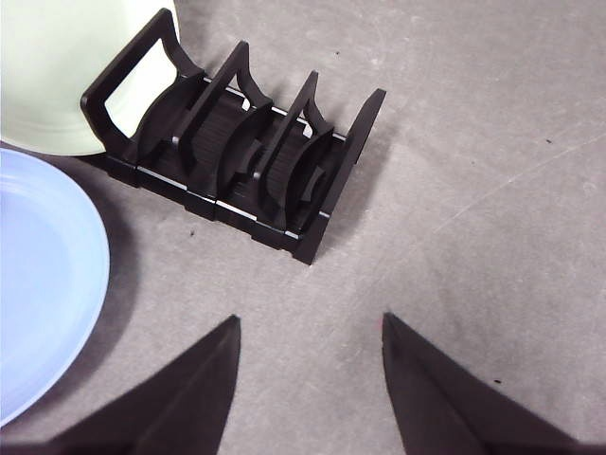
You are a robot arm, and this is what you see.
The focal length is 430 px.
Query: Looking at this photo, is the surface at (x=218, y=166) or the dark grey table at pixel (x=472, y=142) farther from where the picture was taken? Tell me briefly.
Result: It would be the dark grey table at pixel (x=472, y=142).
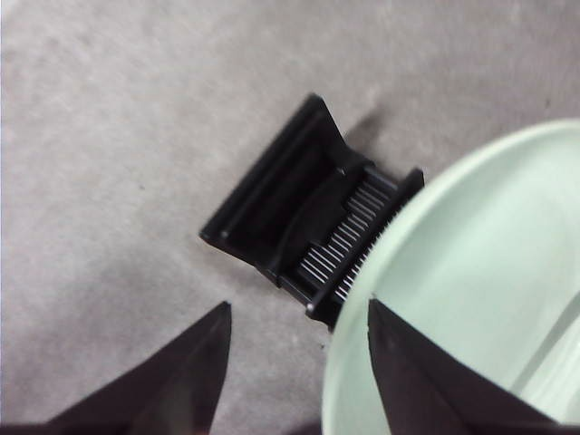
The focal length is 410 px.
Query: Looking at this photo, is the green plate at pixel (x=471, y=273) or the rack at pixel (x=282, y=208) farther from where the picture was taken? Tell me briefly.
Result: It would be the rack.
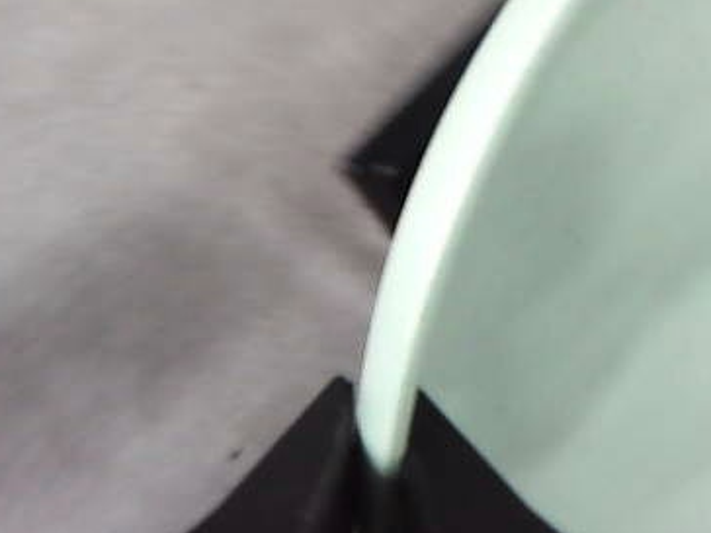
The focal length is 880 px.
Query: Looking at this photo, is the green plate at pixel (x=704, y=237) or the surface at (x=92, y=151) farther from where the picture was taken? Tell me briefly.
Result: It would be the surface at (x=92, y=151).
